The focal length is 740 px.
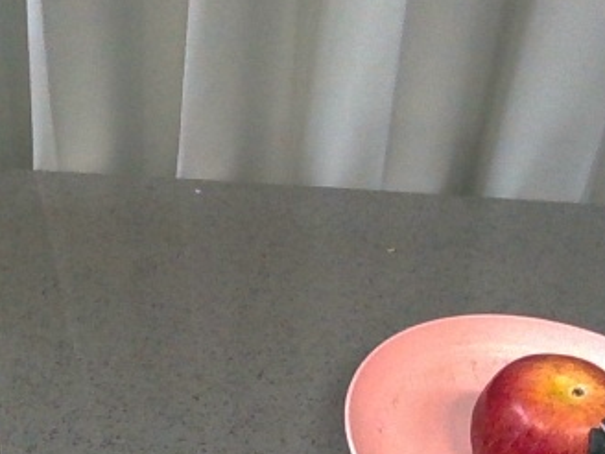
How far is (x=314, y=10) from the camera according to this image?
69.0cm

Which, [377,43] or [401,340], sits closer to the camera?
[401,340]

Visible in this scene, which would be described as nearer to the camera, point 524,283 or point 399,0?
point 524,283

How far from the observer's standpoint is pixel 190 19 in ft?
2.158

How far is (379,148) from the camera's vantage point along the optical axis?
0.733m

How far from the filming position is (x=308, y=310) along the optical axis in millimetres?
553

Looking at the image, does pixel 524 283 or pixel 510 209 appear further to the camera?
pixel 510 209

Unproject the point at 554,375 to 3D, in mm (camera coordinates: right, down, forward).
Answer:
(125, 75, 379)

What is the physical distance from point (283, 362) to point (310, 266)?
13.3cm

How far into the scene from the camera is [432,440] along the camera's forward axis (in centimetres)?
43.2

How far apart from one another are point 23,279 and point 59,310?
0.058 metres

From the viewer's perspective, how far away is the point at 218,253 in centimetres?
62.4

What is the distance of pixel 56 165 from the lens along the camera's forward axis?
2.479ft

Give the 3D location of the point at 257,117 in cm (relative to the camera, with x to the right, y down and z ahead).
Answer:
(-4.6, -10.7, 73.5)

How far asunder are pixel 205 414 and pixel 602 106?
47.2 centimetres

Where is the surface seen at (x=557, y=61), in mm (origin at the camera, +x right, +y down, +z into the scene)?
(221, -143, 686)

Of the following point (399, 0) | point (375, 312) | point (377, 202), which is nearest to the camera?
point (375, 312)

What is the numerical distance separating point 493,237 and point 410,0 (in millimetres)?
217

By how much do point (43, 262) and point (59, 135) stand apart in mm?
189

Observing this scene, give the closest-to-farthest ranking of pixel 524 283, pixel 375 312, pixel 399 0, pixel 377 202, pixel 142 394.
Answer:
pixel 142 394
pixel 375 312
pixel 524 283
pixel 399 0
pixel 377 202

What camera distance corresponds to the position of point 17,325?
51.3 centimetres

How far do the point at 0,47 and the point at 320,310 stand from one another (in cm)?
42.3

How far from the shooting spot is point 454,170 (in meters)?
0.759
